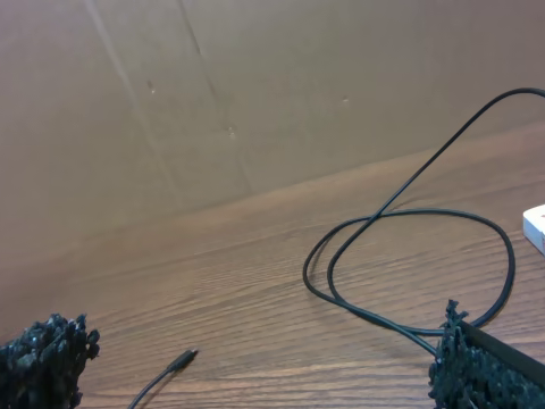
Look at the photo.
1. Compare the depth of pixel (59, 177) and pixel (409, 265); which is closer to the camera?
pixel (409, 265)
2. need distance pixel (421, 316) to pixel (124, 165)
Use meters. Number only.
0.554
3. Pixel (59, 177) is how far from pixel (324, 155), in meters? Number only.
0.500
